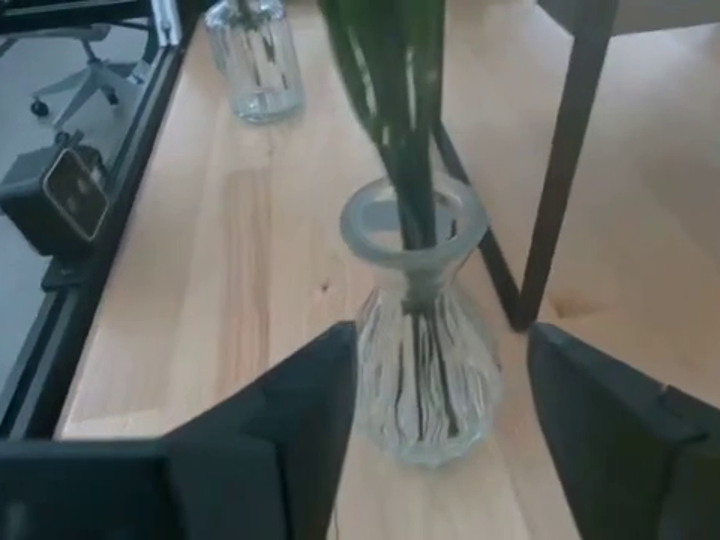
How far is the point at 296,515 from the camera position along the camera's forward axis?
70 mm

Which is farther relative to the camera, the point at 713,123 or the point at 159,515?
the point at 713,123

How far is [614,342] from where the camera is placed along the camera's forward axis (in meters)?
0.215

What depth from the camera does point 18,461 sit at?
0.035 meters

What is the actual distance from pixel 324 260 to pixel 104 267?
0.424 feet

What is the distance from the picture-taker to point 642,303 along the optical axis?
22.8cm

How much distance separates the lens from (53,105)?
6.436ft

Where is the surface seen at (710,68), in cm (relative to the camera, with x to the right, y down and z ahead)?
(30.1, -17.4, 38.8)

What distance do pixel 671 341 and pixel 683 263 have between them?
5.5 cm

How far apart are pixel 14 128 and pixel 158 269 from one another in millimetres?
2119

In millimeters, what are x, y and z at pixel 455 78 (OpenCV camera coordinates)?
(85, -169, 420)

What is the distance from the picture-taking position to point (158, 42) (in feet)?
1.756

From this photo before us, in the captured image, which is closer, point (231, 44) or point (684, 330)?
point (684, 330)

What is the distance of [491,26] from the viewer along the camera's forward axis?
0.494m

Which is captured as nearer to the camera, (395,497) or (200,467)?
(200,467)

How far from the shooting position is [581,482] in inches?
3.14

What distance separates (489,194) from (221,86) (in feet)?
0.952

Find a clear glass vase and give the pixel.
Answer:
[423,353]
